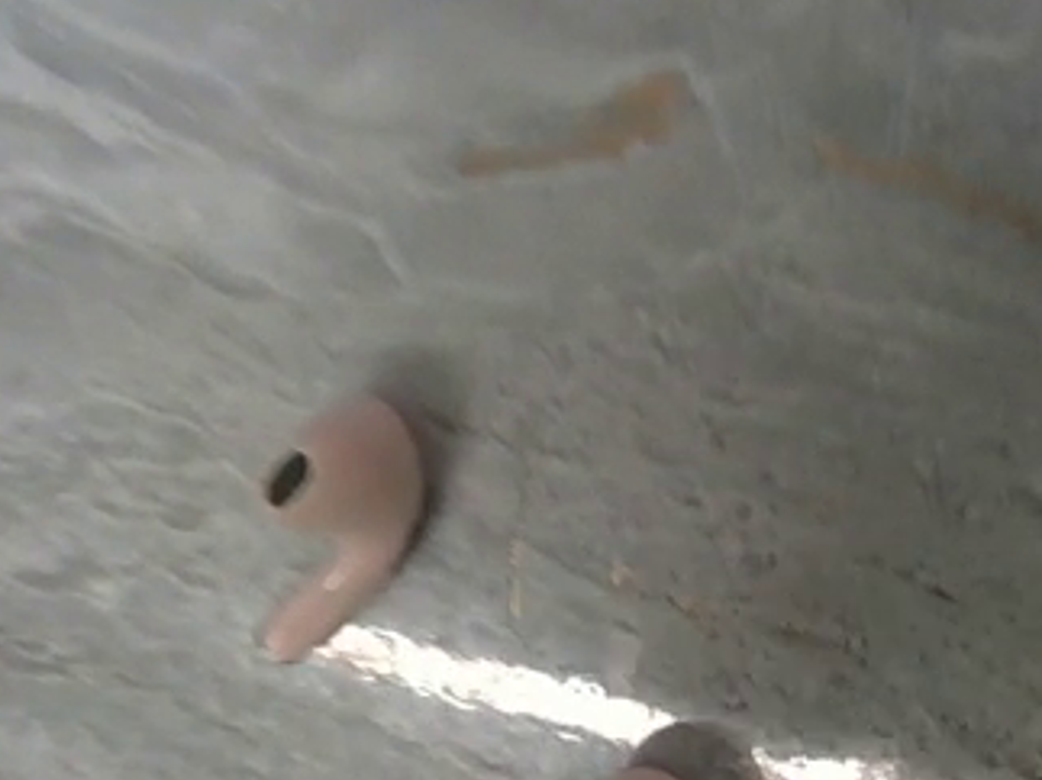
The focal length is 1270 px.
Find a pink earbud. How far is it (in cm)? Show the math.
Position in the image: (350, 481)
Edge pixels: (288, 528), (417, 528)
Apparent span = 417 − 288 = 129 px
Actual span ≈ 1.3 cm
Depth = focal length × actual span ÷ apparent span = 1270 × 1.3 ÷ 129 = 12.8 cm
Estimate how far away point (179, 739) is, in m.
0.15
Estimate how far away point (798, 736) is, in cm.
12.3
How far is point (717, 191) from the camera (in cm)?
11.3
